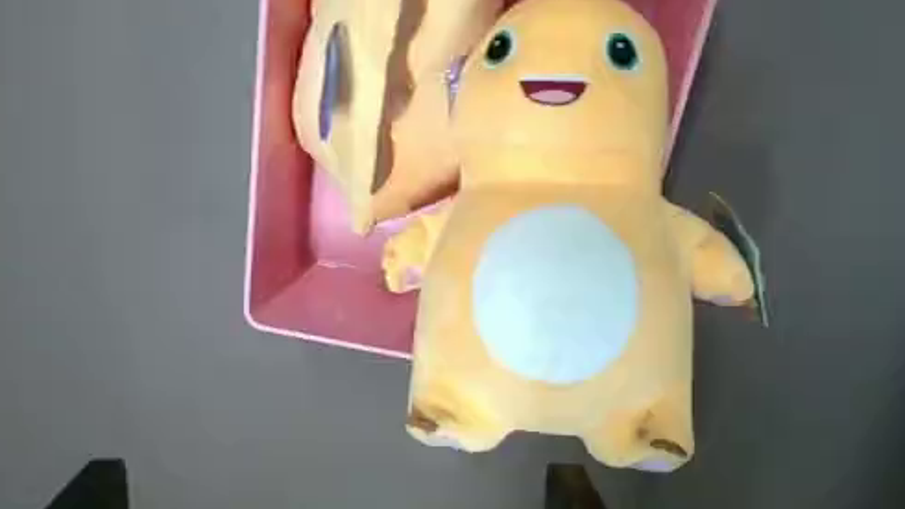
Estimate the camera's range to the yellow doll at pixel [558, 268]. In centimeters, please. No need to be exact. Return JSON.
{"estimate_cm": 33}
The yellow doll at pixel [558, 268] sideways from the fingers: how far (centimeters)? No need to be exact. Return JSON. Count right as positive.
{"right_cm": 9}
